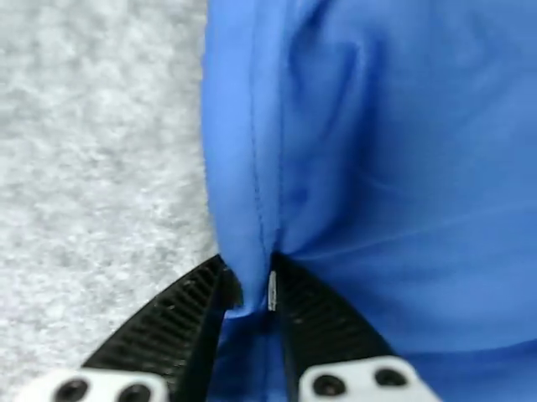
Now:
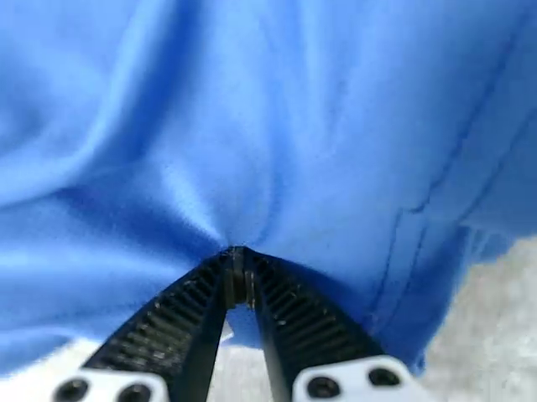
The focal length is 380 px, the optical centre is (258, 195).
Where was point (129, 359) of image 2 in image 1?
on the gripper
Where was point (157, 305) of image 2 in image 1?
on the gripper
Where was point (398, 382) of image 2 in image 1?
on the gripper
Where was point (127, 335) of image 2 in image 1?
on the gripper
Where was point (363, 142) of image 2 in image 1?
out of view
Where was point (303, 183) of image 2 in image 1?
out of view
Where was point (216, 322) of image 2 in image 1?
on the gripper
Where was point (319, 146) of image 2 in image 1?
out of view
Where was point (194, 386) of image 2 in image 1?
on the gripper
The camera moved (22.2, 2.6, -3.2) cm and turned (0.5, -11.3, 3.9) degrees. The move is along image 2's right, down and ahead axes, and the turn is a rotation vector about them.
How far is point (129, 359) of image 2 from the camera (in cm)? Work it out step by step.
In image 1: it moves with the camera, so can't triangulate
Depth by eye ~ 8.2 cm
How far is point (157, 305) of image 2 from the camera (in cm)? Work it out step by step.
In image 1: it moves with the camera, so can't triangulate
Depth by eye ~ 9.9 cm
